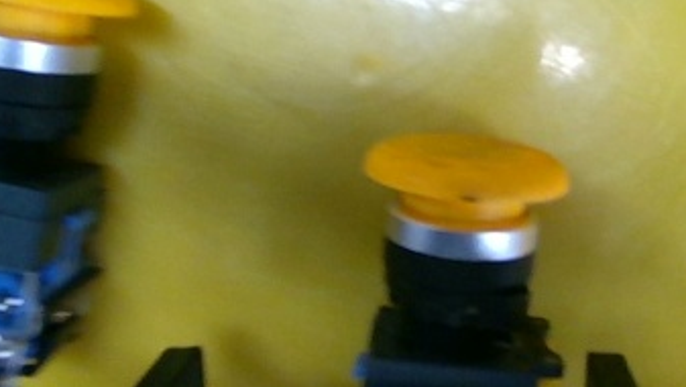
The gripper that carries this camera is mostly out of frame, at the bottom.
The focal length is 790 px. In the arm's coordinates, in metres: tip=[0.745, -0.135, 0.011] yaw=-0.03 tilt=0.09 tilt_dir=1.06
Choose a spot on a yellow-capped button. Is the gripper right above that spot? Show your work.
Yellow-capped button: at (444, 369)
Spot straight below the gripper: (401, 383)
Offset right in the image ≈ 0.009 m
Offset up in the image ≈ 0.011 m
Image right, in the arm's axes = (cos(yaw), sin(yaw)) = (cos(-0.03), sin(-0.03)) = (1.000, -0.030)
Image up, in the arm's axes = (-sin(yaw), cos(yaw)) = (0.030, 1.000)
Move = offset right × image right + offset up × image up = 0.009 × (1.000, -0.030) + 0.011 × (0.030, 1.000) = (0.009, 0.011) m
New position = tip + move = (0.745, -0.135) + (0.009, 0.011) = (0.754, -0.124) m
Distance to move = √(0.009² + 0.011²) = 0.014 m
Lined up (within 0.02 m)? 0.014 < 0.02, so yes
